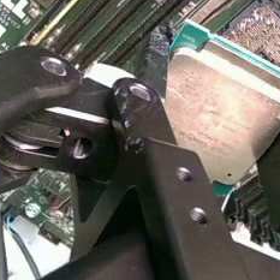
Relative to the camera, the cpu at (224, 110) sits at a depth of 13.8 cm.
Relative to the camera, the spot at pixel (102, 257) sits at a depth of 7.4 cm.
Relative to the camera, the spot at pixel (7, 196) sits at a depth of 25.5 cm.
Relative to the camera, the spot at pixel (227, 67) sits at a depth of 13.7 cm.
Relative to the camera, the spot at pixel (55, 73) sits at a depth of 10.6 cm.
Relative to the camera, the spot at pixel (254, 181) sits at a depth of 23.5 cm.
